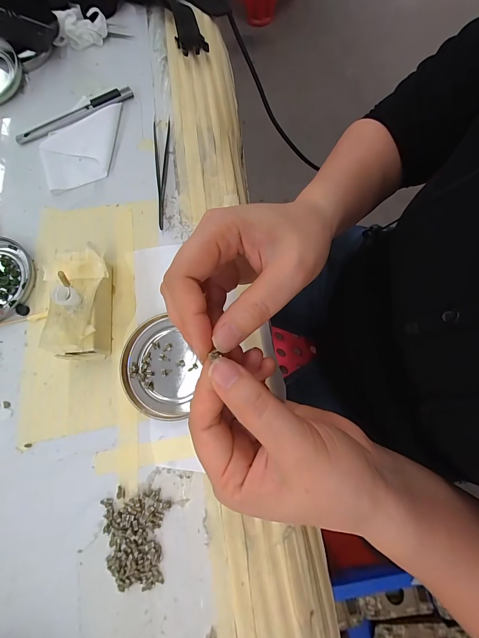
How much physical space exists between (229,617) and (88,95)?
1.518 ft

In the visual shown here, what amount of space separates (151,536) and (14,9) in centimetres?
52.1

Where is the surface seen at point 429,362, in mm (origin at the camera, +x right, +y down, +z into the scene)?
(130, 26, 212)

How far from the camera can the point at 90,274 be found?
21.9 centimetres

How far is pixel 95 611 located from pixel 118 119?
40.2cm

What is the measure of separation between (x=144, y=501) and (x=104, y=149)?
0.308m

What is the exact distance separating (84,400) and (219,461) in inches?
5.22

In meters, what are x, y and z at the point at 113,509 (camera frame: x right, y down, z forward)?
(-0.090, 0.130, 0.224)

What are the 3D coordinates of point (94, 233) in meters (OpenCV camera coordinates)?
(-0.135, -0.083, 0.261)

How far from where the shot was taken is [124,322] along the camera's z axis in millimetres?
247

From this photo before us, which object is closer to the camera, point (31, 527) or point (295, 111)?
point (31, 527)

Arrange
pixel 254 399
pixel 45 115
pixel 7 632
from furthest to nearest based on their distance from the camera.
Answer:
pixel 45 115 → pixel 7 632 → pixel 254 399

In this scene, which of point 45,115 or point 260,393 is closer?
point 260,393

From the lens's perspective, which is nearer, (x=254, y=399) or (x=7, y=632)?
(x=254, y=399)

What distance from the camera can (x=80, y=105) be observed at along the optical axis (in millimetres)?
277

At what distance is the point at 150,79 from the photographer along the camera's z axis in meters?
0.289

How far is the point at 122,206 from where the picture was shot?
266mm

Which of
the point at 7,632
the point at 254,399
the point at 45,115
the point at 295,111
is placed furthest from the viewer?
the point at 295,111

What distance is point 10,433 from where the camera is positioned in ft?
0.760

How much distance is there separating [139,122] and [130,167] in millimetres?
56

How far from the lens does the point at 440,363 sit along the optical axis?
20.4 centimetres

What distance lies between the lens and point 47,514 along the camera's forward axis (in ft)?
0.738

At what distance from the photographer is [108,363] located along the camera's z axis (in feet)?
0.791
